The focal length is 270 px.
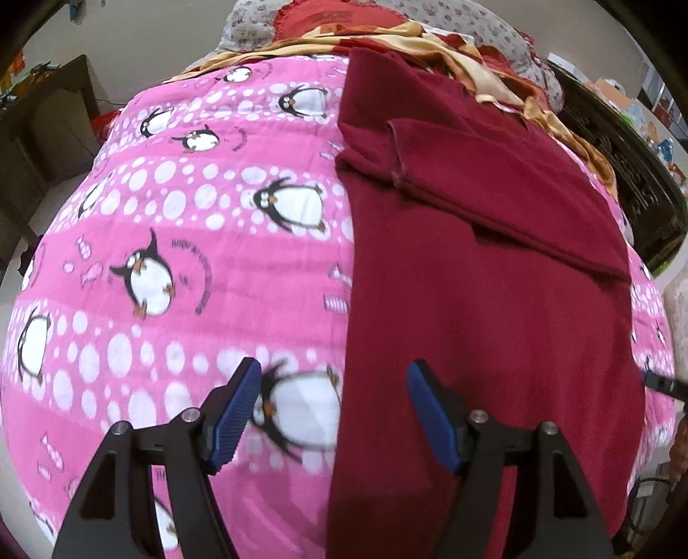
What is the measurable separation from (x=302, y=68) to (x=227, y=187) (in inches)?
7.90

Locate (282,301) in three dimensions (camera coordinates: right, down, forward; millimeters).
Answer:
(-28, 4, 147)

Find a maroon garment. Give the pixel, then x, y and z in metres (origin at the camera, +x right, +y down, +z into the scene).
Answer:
[473,275], at (0.092, -0.012, 0.155)

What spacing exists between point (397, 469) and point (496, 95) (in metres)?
0.490

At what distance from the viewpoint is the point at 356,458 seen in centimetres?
11.4

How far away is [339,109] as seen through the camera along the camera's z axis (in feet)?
0.656

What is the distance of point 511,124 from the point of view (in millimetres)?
222

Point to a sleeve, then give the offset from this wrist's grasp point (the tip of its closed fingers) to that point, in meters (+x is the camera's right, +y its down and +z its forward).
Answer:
(494, 181), offset (0.140, -0.132, 0.050)

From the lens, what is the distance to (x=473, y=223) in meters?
0.177

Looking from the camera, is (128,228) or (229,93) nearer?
(128,228)

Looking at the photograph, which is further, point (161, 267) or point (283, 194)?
point (283, 194)

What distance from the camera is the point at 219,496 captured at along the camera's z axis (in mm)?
96

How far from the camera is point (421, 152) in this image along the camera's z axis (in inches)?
7.20

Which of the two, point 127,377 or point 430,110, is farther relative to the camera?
point 430,110

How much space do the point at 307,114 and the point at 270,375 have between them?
24.0 centimetres

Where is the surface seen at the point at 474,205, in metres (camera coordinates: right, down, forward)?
(0.108, -0.068, 0.172)

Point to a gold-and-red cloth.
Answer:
[387, 38]

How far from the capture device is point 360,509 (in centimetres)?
10.1

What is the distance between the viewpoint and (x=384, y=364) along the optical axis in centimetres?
13.2

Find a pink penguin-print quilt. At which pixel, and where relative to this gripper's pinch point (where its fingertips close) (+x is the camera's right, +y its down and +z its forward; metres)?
(171, 240), offset (-0.105, -0.070, 0.017)

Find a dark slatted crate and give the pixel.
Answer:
[649, 193]

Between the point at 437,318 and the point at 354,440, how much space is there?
0.265 feet
